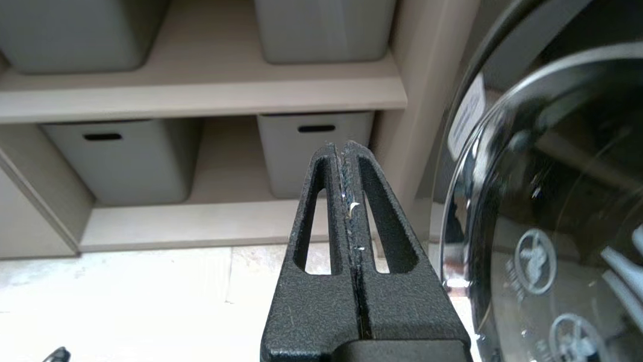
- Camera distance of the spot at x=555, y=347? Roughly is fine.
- Somewhere near 0.30 m.
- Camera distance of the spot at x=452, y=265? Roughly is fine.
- Somewhere near 0.45 m.
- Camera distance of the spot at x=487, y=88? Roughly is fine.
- Somewhere near 0.36 m.
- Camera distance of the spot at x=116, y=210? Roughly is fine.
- Somewhere near 0.94 m.
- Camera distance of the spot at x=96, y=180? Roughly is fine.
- Somewhere near 0.86 m.
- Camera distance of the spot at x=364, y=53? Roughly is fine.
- Somewhere near 0.68 m.
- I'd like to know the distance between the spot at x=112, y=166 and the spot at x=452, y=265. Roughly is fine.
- About 0.73 m.
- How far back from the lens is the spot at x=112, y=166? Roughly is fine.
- It's about 0.83 m away.
